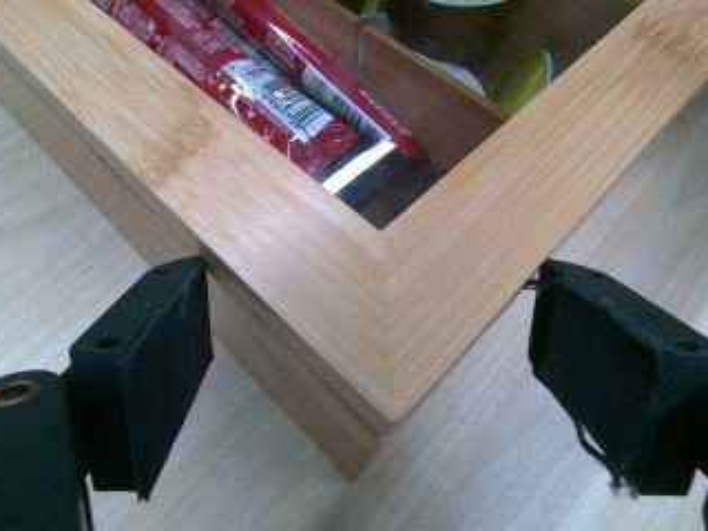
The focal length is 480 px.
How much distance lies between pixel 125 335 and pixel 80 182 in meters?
0.141

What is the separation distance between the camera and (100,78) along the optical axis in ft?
0.339

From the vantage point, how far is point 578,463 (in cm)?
15.4

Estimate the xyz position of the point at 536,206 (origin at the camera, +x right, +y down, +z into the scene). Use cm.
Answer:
(3.5, -1.1, 9.4)

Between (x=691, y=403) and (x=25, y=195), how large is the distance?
0.224 metres

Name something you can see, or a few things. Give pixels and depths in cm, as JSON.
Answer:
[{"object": "lid we see red sachets", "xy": [251, 78], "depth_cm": 13.6}]

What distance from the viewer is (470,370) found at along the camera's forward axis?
0.545 feet

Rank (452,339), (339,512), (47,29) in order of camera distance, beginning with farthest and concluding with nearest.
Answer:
(339,512) → (47,29) → (452,339)

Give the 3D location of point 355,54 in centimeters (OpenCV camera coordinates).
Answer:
(0.0, -6.1, 14.0)

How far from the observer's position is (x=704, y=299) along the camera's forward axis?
0.186 m

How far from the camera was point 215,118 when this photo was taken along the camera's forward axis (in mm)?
99

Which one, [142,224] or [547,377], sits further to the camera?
[142,224]

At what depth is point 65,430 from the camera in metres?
0.053

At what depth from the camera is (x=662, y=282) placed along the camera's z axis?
18.8 cm

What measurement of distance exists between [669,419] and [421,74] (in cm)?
9.9

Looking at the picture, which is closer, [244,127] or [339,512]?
[244,127]

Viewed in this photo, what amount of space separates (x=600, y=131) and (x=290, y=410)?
0.109 m

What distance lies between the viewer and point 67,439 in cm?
5.2
